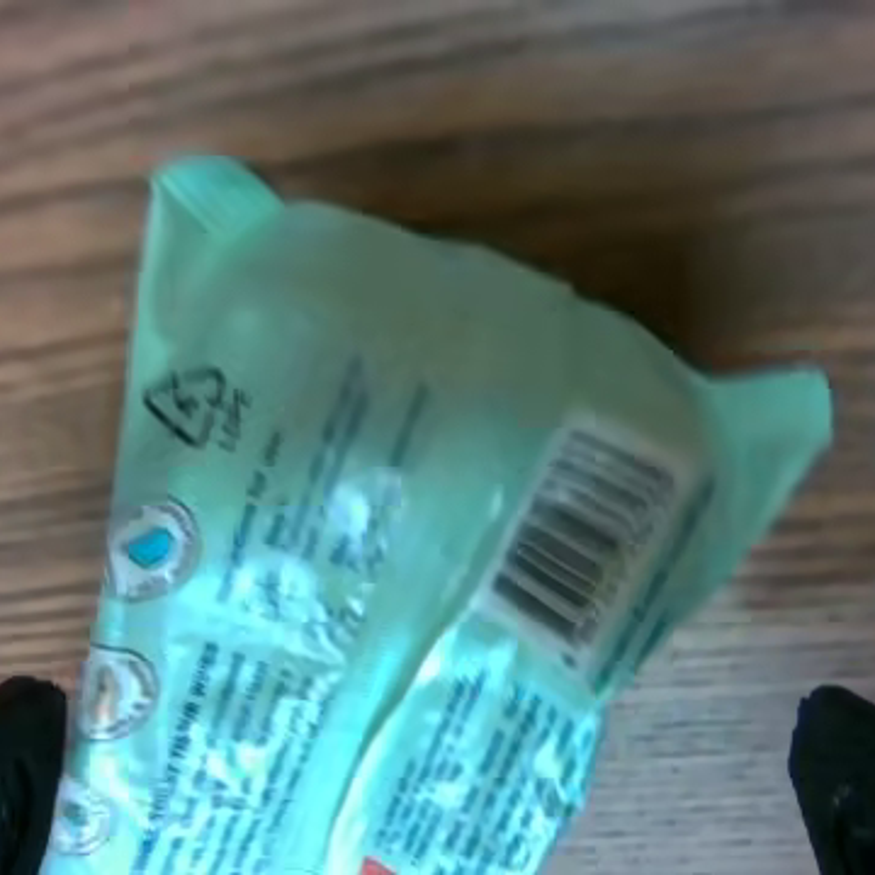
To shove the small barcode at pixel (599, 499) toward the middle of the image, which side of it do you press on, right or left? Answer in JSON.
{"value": "right"}
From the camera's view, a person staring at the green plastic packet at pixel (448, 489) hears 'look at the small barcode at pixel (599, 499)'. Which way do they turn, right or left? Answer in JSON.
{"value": "right"}
